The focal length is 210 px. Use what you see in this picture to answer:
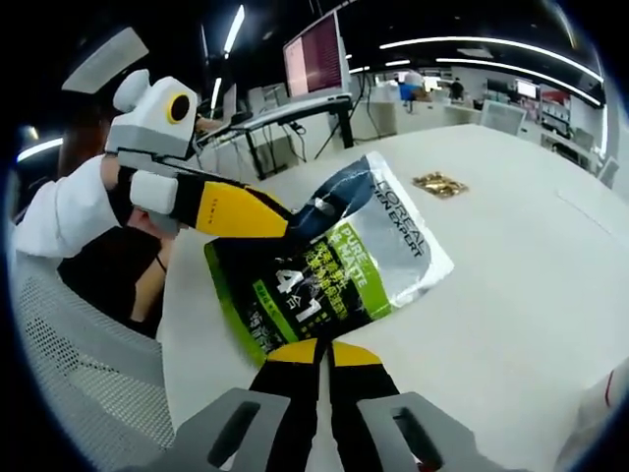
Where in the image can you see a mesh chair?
(79, 344)

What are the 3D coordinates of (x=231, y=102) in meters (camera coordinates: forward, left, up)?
(0.946, 0.584, 0.863)

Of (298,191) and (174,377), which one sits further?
(298,191)

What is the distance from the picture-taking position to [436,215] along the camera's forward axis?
20.0 cm

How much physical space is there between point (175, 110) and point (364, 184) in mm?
163

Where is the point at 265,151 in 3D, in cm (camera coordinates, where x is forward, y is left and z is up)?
(159.9, 52.7, 79.3)

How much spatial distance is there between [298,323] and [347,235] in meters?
0.064

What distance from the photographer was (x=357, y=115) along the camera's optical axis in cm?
290.8

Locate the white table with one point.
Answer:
(511,265)

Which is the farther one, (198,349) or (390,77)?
(390,77)

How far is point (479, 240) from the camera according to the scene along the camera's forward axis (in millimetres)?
160

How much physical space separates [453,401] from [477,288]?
86 millimetres

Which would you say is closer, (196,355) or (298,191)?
(196,355)

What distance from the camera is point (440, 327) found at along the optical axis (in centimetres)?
11.2

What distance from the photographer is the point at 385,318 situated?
5.05 inches

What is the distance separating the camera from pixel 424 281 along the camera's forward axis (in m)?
0.139

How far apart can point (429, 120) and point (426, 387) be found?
104.30 inches

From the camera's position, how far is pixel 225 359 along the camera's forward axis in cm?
12.1

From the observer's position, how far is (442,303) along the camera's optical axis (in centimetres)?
12.5
